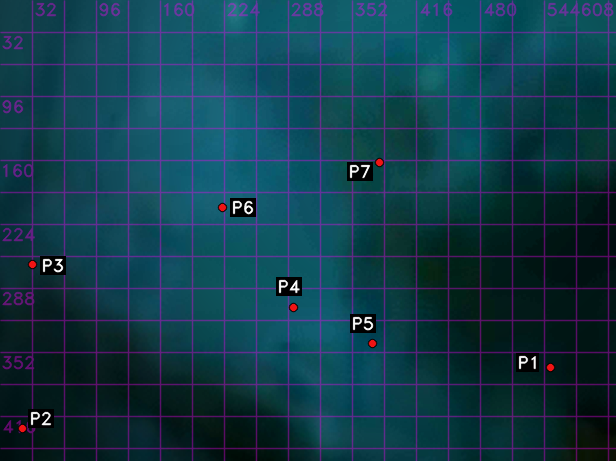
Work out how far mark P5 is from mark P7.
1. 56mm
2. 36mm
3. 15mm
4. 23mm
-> 2.
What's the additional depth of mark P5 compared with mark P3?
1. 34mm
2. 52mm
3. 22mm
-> 3.
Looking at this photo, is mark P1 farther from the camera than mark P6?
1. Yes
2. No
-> 1.
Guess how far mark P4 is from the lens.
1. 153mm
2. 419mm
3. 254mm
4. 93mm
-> 1.
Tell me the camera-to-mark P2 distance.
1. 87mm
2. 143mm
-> 2.
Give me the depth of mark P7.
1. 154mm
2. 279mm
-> 1.
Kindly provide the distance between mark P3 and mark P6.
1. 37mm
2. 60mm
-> 1.
